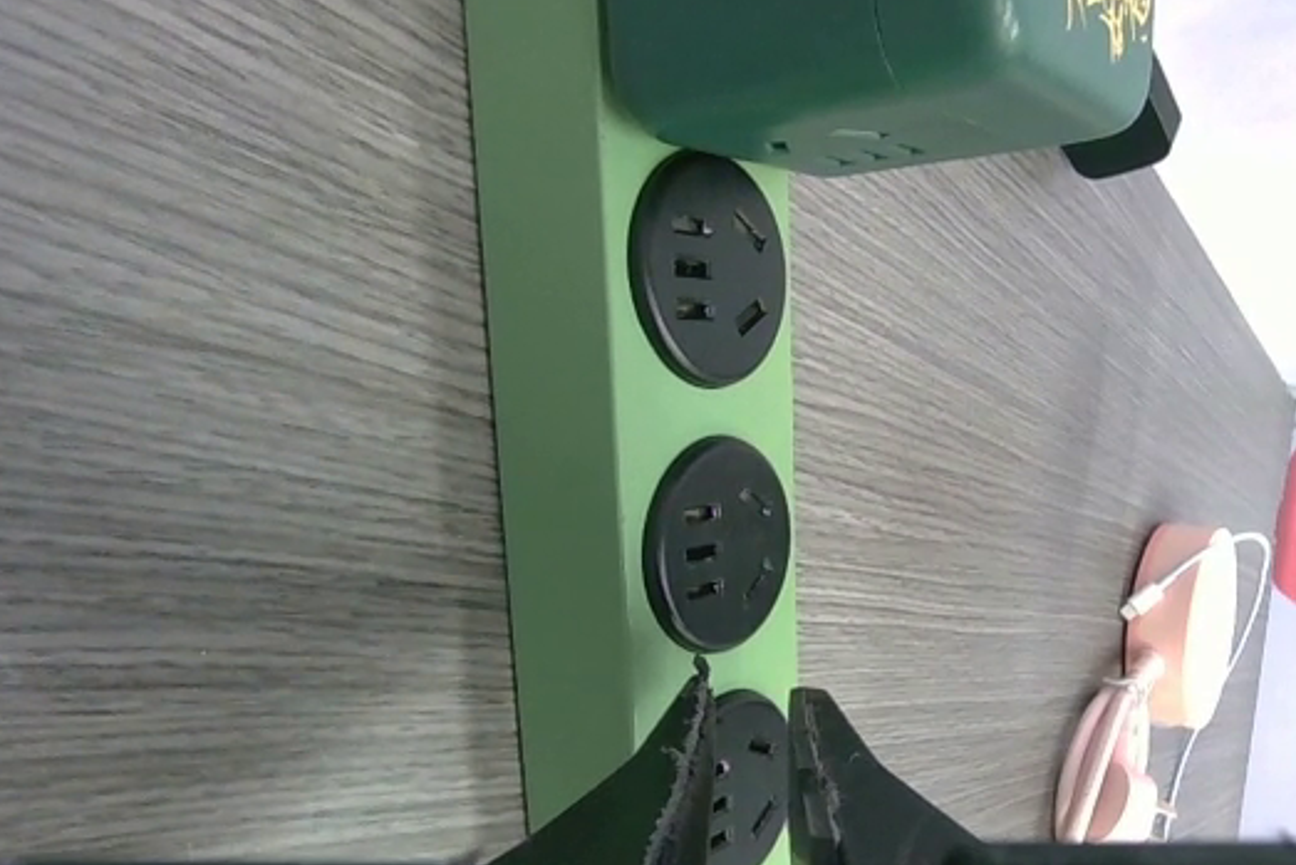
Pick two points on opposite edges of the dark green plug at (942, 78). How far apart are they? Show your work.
Physical size ≈ 7.5 cm
Edges: (605, 78), (1151, 78)
Size in pixels = 1151 - 605 = 546 px
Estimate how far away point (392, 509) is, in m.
0.15
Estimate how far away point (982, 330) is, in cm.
30.4
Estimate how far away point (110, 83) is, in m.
0.11
